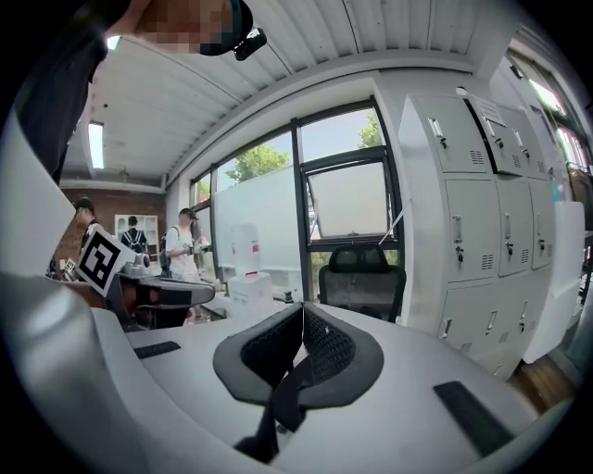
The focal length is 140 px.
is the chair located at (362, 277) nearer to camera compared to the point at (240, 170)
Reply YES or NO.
YES.

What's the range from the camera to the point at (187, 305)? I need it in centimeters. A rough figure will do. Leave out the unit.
15

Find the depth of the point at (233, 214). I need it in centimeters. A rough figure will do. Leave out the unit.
197

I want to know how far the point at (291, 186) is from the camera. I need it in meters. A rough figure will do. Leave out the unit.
1.50

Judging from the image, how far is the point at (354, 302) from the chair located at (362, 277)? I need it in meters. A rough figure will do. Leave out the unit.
0.15

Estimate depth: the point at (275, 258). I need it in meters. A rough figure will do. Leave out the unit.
1.65

